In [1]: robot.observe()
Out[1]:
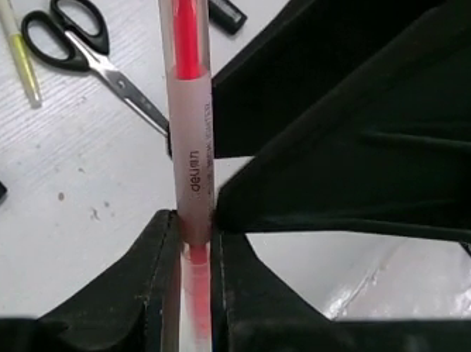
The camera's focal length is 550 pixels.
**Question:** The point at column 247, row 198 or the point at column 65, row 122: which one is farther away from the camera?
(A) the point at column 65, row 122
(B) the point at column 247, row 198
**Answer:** (A)

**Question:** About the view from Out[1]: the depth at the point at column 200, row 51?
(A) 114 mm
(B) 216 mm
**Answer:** (A)

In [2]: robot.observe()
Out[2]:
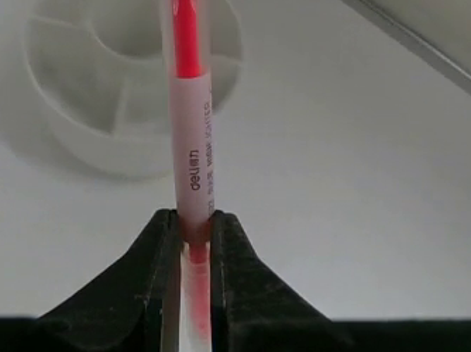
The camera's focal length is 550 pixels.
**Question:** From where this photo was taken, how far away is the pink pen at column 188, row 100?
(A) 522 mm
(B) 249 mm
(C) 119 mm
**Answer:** (C)

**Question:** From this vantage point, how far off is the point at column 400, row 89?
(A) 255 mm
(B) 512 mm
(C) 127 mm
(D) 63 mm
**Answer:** (B)

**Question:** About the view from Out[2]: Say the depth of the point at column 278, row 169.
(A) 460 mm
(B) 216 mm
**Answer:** (A)

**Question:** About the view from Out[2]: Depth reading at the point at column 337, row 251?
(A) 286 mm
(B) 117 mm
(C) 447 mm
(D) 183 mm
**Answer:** (C)

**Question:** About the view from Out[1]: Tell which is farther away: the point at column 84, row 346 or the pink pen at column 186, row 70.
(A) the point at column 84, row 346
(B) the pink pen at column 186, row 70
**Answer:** (B)

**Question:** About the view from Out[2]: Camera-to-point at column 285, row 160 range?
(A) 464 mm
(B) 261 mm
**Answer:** (A)

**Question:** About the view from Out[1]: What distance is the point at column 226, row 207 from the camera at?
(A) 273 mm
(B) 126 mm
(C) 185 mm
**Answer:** (B)

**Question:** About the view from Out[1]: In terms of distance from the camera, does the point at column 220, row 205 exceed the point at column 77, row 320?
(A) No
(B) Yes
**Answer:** (B)

